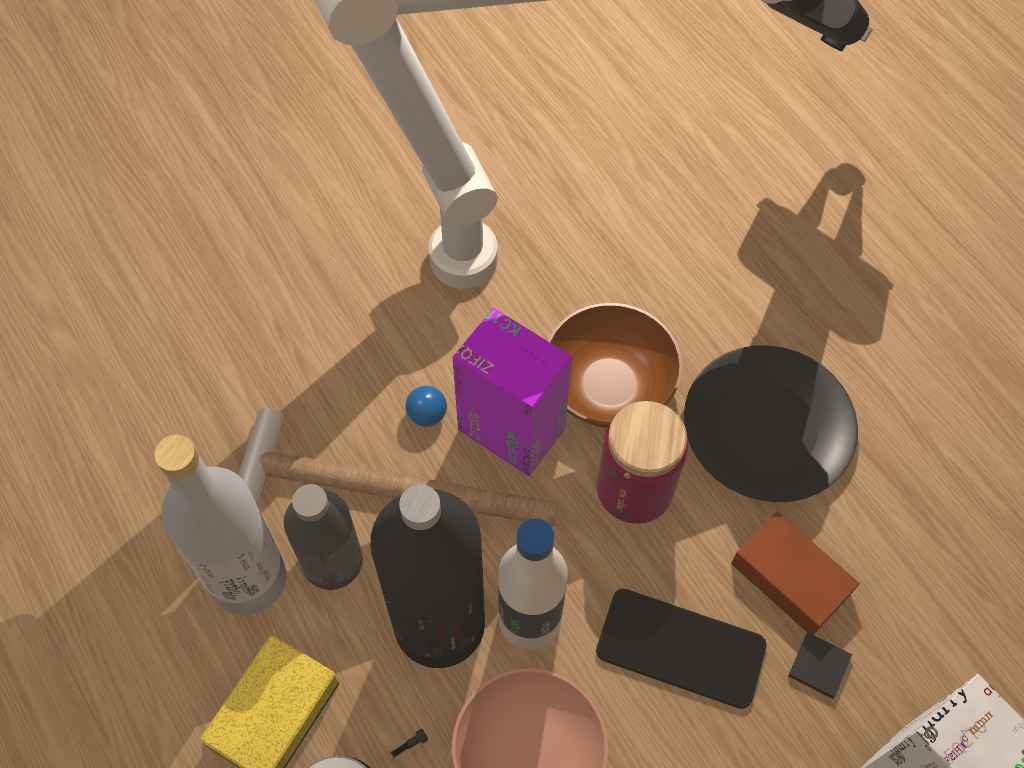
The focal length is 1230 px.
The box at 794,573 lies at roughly 1.17 m from the camera.
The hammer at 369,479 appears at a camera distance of 1.23 m.
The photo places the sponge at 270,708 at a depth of 1.11 m.
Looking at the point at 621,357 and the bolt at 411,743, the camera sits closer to the bolt at 411,743.
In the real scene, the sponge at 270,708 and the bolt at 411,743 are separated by 0.13 m, point to point.
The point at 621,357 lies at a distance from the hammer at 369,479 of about 0.30 m.
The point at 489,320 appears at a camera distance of 1.15 m.
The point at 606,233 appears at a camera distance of 1.39 m.
